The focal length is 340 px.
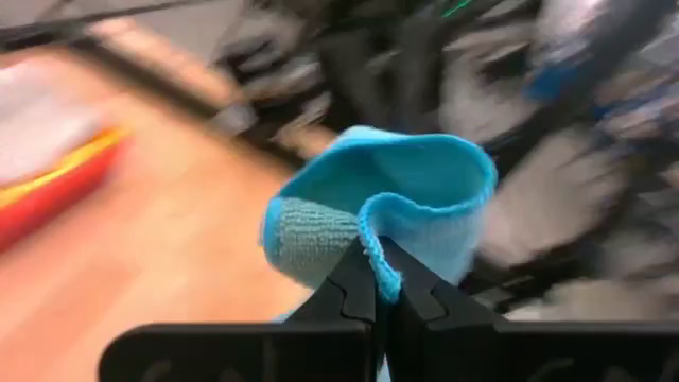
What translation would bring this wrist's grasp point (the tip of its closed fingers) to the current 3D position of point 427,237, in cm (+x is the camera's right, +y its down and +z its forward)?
(1.7, -0.5, 0.1)

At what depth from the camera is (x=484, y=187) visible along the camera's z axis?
110mm

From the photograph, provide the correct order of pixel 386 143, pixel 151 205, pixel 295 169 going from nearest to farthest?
pixel 386 143 → pixel 151 205 → pixel 295 169

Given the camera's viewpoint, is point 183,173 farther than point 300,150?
No

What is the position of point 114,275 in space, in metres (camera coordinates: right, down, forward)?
(-0.235, 0.084, 0.350)

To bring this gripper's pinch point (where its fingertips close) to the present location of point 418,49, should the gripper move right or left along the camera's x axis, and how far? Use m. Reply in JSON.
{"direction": "right", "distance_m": 0.028}

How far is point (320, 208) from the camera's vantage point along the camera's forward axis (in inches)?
4.57

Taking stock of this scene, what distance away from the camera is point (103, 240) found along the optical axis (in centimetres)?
36.9

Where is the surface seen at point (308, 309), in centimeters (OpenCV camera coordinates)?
(-0.6, 2.1, 6.2)

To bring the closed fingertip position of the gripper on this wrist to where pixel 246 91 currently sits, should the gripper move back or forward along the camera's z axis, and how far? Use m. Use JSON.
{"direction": "forward", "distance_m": 0.099}

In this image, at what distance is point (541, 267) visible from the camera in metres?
0.66

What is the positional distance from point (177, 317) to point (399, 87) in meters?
0.32

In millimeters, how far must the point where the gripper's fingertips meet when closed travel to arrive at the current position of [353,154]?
34

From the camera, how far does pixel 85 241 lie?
35.9 cm

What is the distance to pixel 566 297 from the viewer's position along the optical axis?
665 mm

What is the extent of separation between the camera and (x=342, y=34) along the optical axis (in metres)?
0.18

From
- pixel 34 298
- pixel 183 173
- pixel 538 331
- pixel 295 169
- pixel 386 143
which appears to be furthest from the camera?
pixel 295 169

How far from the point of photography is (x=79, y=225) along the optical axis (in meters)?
0.37

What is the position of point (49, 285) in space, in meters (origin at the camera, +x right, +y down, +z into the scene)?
(-0.272, 0.086, 0.315)

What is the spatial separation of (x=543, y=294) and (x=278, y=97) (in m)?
0.68

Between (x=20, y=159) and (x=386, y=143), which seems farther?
(x=20, y=159)

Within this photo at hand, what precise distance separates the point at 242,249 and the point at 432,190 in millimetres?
376

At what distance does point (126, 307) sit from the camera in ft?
1.10

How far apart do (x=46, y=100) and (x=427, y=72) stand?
0.40m

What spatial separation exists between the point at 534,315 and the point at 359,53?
2.298 feet

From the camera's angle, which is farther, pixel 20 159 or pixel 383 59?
pixel 20 159

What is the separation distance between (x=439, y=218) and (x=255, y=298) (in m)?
0.35
